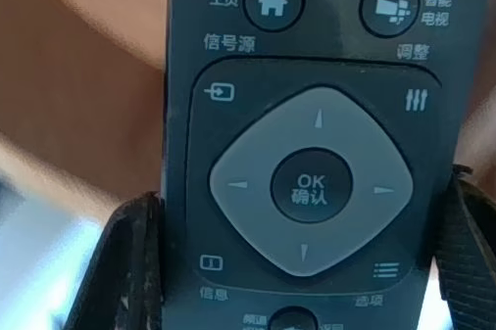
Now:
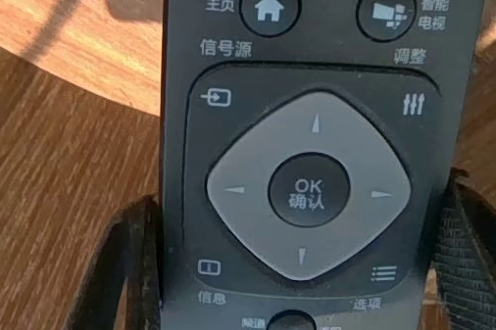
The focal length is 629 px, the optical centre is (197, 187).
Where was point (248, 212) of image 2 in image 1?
moved
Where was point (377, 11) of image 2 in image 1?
moved
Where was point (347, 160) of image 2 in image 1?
moved
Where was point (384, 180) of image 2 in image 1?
moved
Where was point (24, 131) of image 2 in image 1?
hidden
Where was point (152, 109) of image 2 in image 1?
hidden
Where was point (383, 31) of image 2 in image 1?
moved
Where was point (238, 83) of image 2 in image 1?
moved
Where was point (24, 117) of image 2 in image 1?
hidden
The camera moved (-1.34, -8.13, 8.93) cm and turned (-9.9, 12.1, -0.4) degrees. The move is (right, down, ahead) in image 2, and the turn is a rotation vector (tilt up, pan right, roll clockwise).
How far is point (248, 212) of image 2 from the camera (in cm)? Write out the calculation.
Same point in image 1: it moved, so can't triangulate
Depth: about 10.0 cm
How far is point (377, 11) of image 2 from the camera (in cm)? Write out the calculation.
Same point in image 1: it moved, so can't triangulate
Depth: about 9.1 cm
